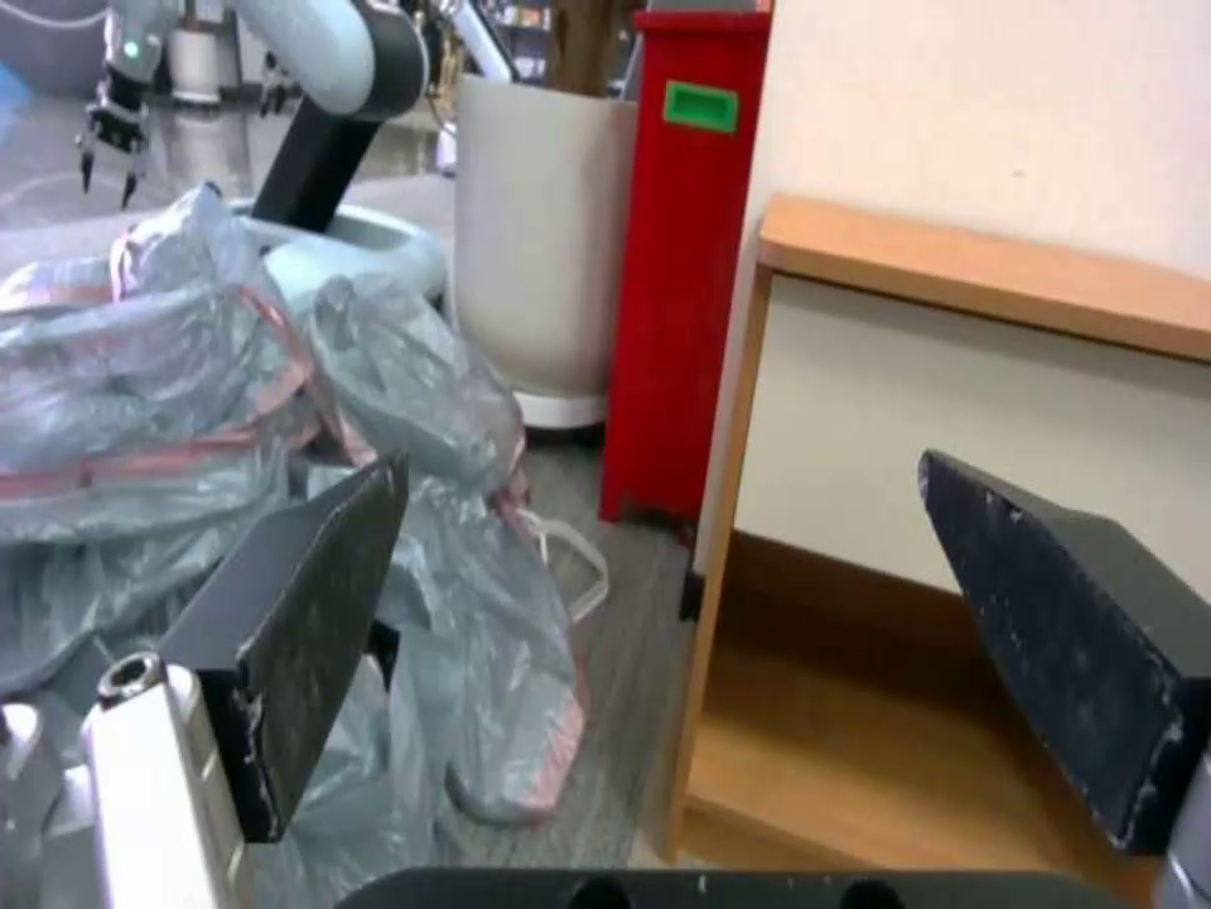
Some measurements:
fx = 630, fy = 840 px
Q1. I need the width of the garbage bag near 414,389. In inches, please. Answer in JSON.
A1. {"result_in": 7.2}

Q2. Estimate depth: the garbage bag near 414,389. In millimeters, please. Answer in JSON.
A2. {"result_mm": 827}

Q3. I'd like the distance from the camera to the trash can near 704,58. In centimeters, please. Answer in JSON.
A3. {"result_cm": 83.0}

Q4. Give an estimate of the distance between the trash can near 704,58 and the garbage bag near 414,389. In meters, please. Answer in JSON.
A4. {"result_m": 0.509}

